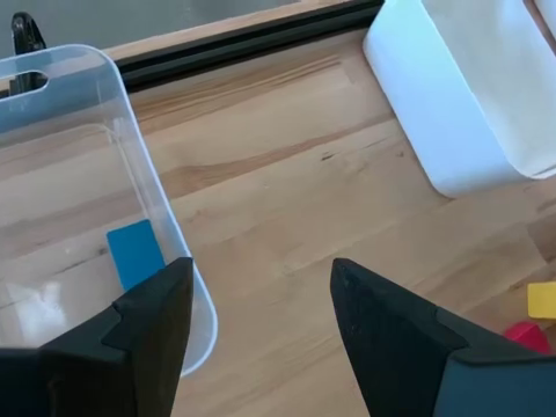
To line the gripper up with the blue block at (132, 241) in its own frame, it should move 8 centimetres to the left and 5 centimetres down.
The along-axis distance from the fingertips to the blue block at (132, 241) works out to 13 centimetres.
